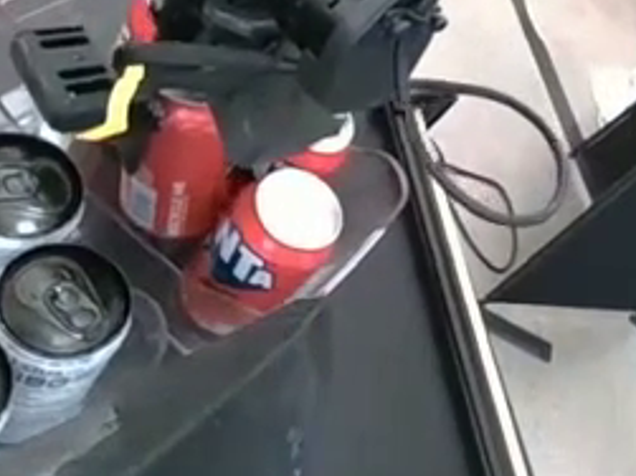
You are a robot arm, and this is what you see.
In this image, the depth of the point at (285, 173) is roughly 20.0 inches.
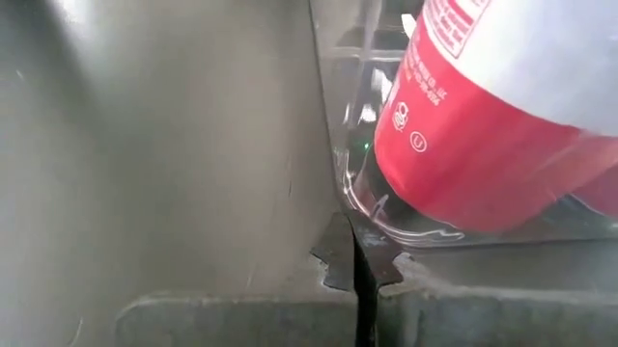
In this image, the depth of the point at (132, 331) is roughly 1.4 inches.
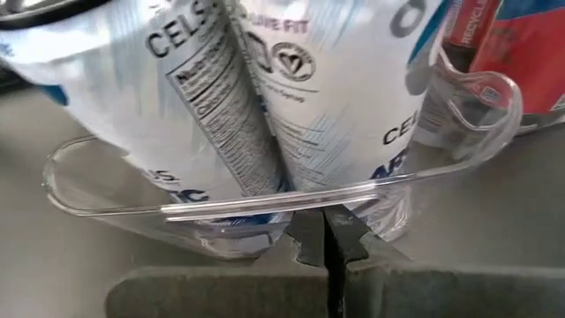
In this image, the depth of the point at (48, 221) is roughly 9.1 inches.
